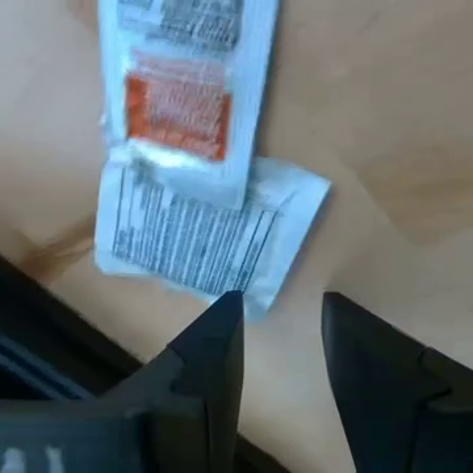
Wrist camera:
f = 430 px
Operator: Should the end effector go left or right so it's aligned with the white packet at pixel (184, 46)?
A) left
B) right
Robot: A
